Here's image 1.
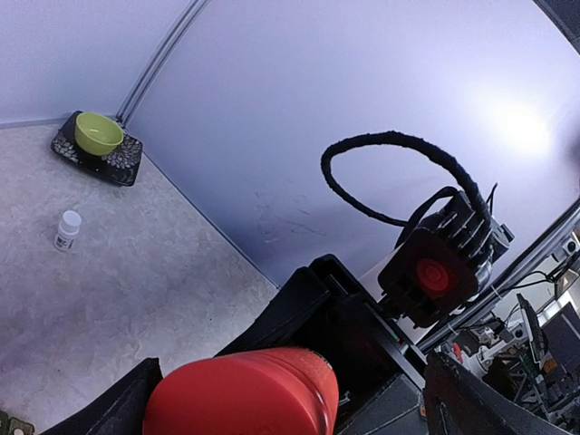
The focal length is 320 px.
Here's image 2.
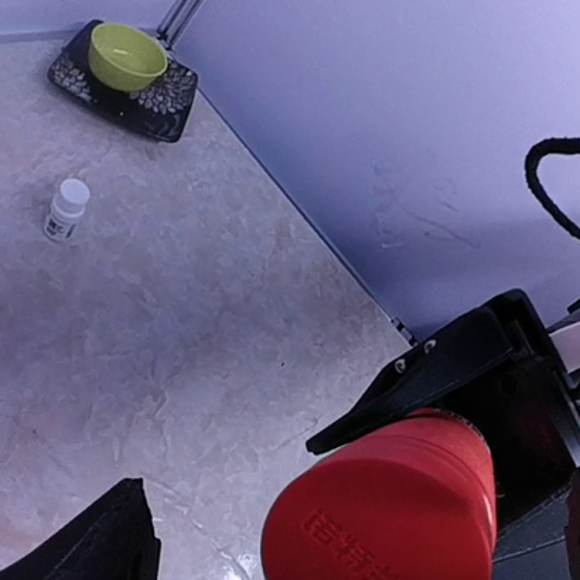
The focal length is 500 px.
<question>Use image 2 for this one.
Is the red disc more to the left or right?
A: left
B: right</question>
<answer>B</answer>
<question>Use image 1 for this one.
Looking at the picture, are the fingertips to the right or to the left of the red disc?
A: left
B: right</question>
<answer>A</answer>
